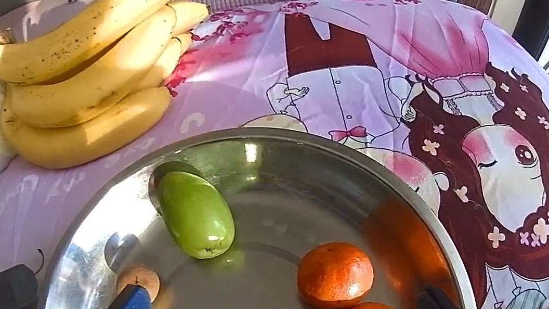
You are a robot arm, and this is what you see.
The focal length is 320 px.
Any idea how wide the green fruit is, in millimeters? 36 millimeters.
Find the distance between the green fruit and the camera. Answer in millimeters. 164 millimeters.
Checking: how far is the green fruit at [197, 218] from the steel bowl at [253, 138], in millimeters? 58 millimeters.
